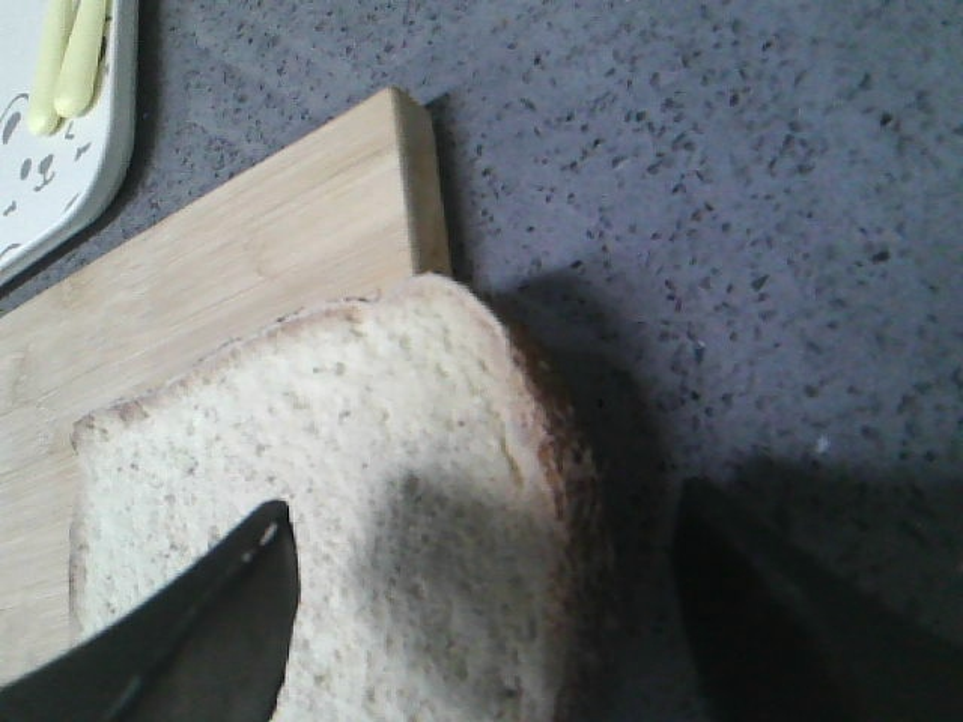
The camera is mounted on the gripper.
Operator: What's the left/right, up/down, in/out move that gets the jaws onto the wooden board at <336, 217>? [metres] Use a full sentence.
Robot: For the jaws to reach the wooden board at <336, 217>, they need to travel 0.040 metres left, 0.034 metres up and 0.092 metres forward.
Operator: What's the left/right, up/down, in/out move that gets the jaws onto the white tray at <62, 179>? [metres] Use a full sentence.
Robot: For the jaws to reach the white tray at <62, 179>, they need to travel 0.180 metres left, 0.025 metres up and 0.221 metres forward.
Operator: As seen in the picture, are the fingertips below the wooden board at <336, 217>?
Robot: Yes.
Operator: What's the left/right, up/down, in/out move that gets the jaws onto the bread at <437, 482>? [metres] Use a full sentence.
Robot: For the jaws to reach the bread at <437, 482>, they need to travel 0.010 metres left, 0.002 metres up and 0.016 metres forward.
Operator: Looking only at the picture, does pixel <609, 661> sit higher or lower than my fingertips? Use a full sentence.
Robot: In the picture, pixel <609, 661> appears lower than the fingertips.
